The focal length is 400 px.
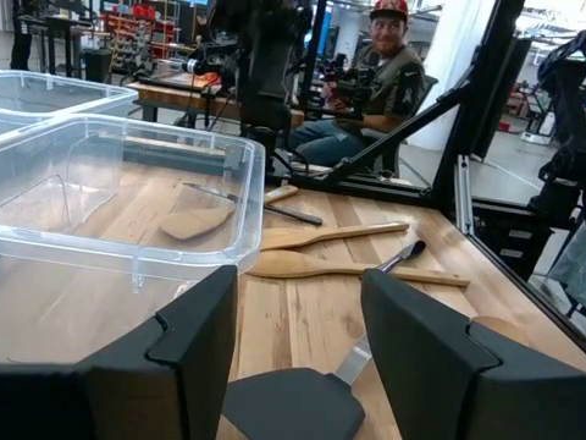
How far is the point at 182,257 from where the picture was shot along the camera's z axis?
0.19m

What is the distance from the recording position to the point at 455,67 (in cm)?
387.5

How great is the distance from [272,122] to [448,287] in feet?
1.27

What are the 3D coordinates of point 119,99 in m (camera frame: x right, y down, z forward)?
(-0.239, -0.165, 0.528)

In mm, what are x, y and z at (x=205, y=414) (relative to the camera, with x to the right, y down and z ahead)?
(-16, 36, 72)

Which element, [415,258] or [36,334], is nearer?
[36,334]

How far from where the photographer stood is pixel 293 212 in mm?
704

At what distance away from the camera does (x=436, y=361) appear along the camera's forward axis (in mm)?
70

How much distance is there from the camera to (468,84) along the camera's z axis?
0.79 m

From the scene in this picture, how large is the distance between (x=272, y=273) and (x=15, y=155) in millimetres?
294

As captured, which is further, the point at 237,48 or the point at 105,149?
the point at 237,48

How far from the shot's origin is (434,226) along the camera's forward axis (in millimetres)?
795

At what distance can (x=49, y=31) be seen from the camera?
3201 millimetres

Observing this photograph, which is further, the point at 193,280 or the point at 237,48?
the point at 237,48

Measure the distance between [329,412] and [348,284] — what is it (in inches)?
9.24

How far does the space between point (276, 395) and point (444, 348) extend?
24.8cm

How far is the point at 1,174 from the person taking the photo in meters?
0.28

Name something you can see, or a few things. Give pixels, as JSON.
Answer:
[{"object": "person", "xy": [387, 73]}]
